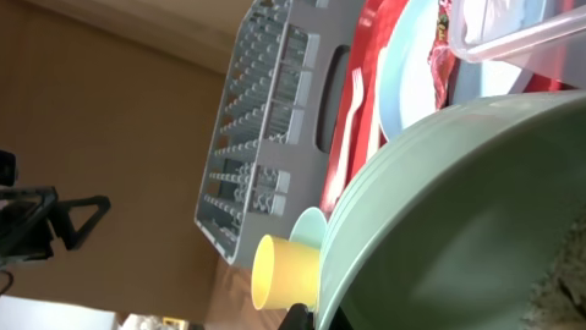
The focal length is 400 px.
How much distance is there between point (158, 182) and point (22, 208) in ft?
2.14

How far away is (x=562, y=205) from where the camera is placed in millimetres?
124

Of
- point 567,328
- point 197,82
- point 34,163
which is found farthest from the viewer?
point 197,82

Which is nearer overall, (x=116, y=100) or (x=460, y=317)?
(x=460, y=317)

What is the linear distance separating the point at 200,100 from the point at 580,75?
1015 millimetres

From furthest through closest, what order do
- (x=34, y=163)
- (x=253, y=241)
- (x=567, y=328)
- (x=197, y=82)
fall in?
(x=197, y=82) > (x=34, y=163) > (x=253, y=241) > (x=567, y=328)

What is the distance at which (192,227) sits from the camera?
108.6cm

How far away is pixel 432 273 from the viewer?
0.13 m

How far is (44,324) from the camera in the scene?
240.6 centimetres

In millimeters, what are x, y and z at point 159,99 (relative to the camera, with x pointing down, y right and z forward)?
(-176, -358, 1098)

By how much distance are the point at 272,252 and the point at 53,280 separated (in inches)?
32.95

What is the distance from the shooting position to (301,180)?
51.6 cm

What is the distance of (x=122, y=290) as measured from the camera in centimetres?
102.3

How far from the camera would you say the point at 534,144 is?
0.11 m

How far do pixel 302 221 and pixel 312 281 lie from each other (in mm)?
87

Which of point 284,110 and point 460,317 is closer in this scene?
point 460,317

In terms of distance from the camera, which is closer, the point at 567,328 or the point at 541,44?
the point at 567,328

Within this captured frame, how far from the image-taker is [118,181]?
1.05 m

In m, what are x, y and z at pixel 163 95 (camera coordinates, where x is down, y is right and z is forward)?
(-0.187, -0.350, 1.103)

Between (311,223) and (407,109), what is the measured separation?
0.17 m

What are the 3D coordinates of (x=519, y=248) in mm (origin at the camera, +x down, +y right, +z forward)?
(29, 79, 132)

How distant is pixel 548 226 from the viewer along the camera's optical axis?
0.13 meters

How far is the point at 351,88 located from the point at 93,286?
0.86 meters
